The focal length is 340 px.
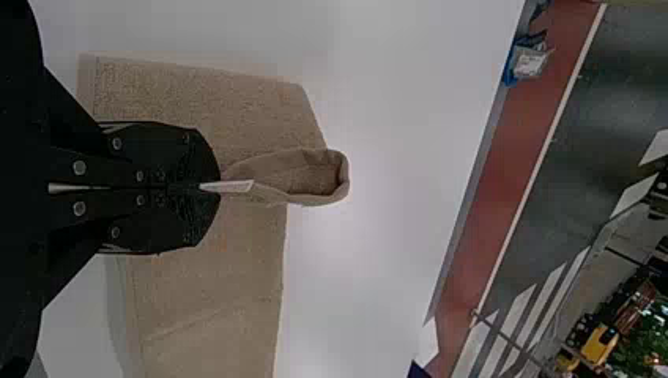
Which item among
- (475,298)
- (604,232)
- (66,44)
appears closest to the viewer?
(66,44)

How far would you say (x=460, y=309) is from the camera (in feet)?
11.440

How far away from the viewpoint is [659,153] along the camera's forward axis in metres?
5.807

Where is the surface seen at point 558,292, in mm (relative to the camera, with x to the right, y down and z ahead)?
(3721, 1739, 5607)

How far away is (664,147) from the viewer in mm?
5836

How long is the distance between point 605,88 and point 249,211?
399.3 cm

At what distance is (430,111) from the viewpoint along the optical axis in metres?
0.467

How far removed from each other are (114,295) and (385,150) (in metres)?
0.341

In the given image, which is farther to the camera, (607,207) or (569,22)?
(607,207)

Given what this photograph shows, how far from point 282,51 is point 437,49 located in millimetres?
212

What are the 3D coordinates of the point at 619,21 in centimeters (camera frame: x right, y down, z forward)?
(234.6, -136.7, 277.7)

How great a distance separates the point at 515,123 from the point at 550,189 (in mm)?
1236

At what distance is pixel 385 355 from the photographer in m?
0.713

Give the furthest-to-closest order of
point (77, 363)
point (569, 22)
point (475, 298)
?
point (475, 298), point (569, 22), point (77, 363)

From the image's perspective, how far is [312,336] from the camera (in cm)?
54.2

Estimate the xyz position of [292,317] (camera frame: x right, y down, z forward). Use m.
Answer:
(-0.061, 0.188, 0.493)

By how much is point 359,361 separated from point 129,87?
0.618m

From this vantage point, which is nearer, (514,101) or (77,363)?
(77,363)

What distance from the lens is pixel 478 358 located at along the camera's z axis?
445.6 cm

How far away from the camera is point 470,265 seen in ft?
10.598

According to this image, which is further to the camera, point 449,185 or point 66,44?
point 449,185

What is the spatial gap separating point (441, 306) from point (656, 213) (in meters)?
6.563

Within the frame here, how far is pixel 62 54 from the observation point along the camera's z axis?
0.226 meters
